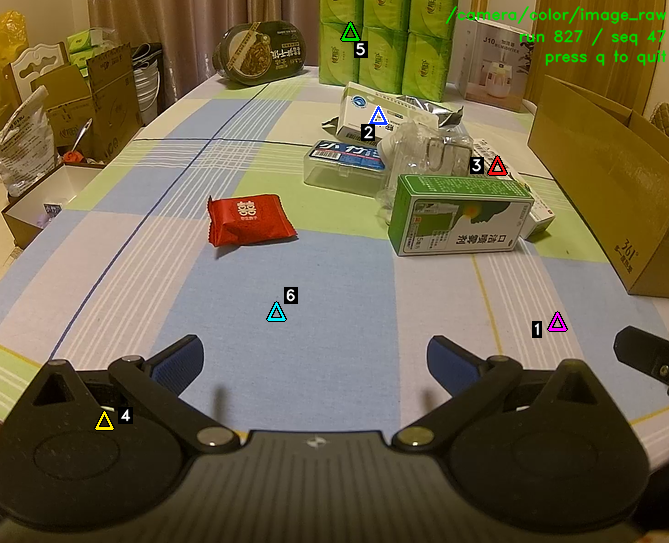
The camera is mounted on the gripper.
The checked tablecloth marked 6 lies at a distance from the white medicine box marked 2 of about 251 millimeters.
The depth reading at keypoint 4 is 55 millimeters.
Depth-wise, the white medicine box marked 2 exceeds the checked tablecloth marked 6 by 131 millimeters.
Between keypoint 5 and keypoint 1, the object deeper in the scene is keypoint 5.
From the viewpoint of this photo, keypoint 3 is 312 millimeters away.
